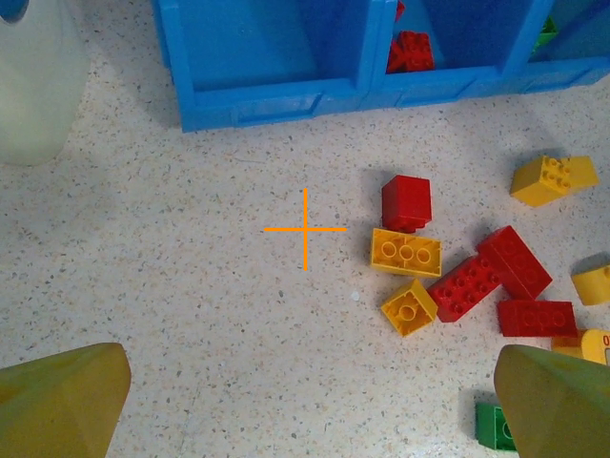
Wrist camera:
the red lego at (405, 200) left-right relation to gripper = right
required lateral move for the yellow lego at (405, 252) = right
